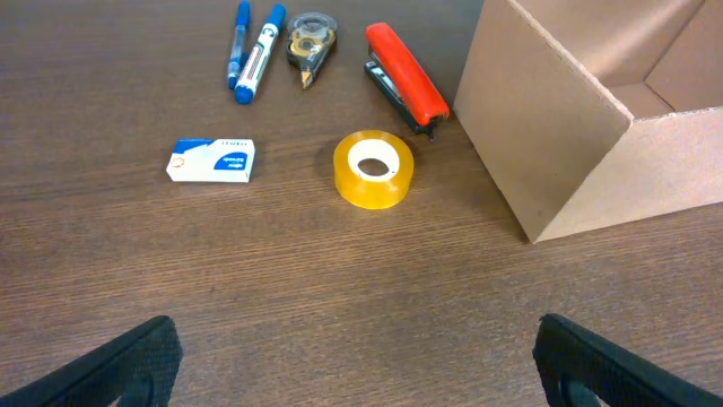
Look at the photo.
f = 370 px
How far in front of the end effector tip, along its axis, is the marker at [246, 85]? Reply in plain English. Answer: Roughly 230 millimetres.
Is the marker at [246, 85] leftward or rightward of the gripper? Reply in plain English. Answer: Left, judging by the image.
